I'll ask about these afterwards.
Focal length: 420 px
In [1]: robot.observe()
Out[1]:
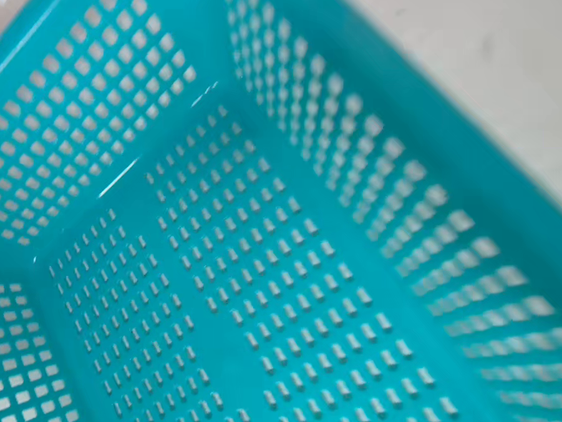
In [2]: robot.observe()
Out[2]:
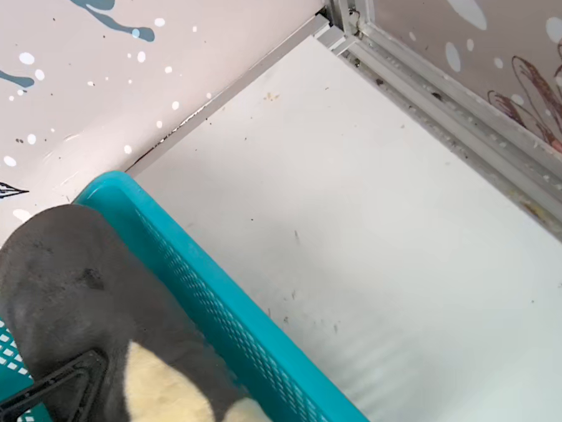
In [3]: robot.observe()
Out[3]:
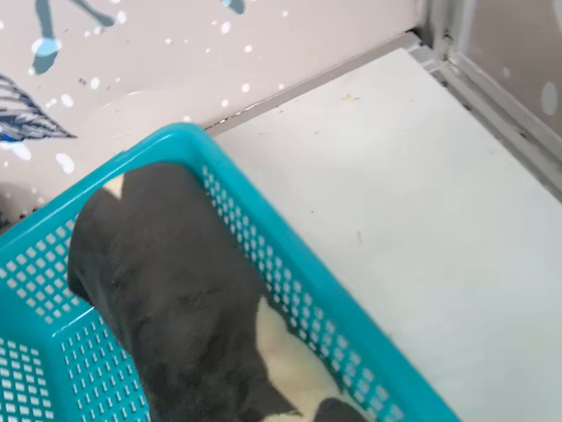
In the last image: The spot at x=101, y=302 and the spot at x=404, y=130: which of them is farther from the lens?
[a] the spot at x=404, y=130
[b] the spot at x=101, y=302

[a] the spot at x=404, y=130

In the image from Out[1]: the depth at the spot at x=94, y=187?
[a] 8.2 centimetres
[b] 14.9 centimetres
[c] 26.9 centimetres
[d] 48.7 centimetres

[c] 26.9 centimetres

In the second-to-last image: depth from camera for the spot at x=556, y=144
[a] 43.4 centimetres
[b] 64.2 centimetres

[a] 43.4 centimetres

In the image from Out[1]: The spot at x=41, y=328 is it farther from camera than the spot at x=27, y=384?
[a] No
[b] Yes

[b] Yes

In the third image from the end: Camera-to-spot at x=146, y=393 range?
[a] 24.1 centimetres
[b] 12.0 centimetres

[a] 24.1 centimetres

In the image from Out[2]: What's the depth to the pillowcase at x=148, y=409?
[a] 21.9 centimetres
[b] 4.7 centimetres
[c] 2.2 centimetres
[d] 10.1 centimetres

[a] 21.9 centimetres

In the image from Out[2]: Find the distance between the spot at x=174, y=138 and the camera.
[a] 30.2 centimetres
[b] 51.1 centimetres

[b] 51.1 centimetres

